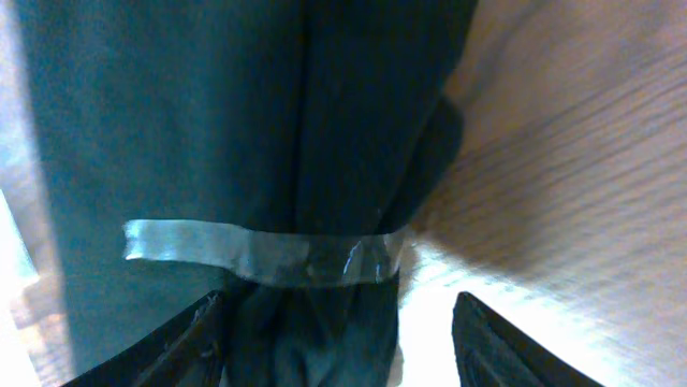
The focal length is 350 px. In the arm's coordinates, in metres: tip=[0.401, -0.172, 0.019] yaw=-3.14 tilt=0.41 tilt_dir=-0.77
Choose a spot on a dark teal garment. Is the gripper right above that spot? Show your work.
Dark teal garment: at (296, 123)
Where the gripper would land: (347, 308)
Error right in the image ≈ -0.016 m
Error up in the image ≈ 0.053 m
Image right, in the arm's axes = (cos(yaw), sin(yaw)) = (cos(-3.14), sin(-3.14)) = (-1.000, -0.002)
Image up, in the arm's axes = (-sin(yaw), cos(yaw)) = (0.002, -1.000)
Move = error right × image right + error up × image up = -0.016 × (-1.000, -0.002) + 0.053 × (0.002, -1.000) = (0.016, -0.053) m
Target = tip + move = (0.401, -0.172) + (0.016, -0.053) = (0.417, -0.225) m
Distance to move = √(0.016² + (-0.053)²) = 0.055 m
Lined up (within 0.02 m)? 0.055 ≥ 0.02, so no
